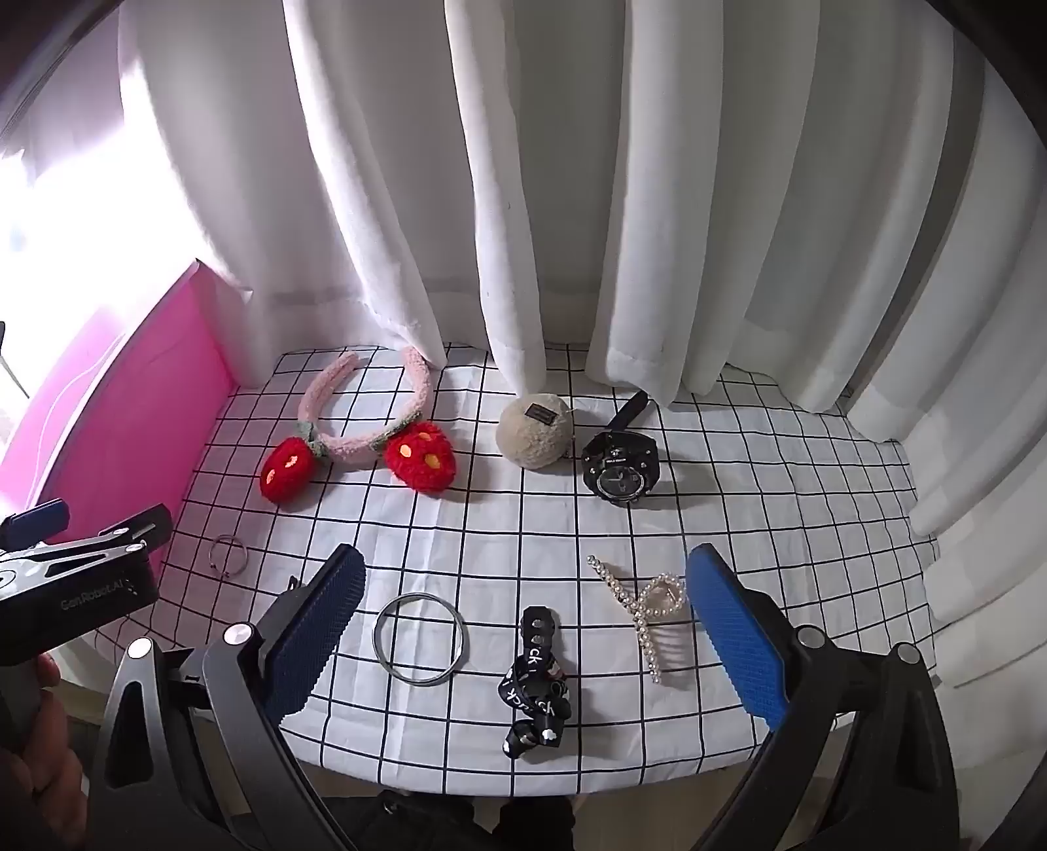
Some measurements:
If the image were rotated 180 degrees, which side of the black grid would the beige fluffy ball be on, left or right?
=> right
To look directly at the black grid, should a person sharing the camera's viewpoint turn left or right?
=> right
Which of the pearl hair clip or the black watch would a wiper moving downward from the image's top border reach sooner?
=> the black watch
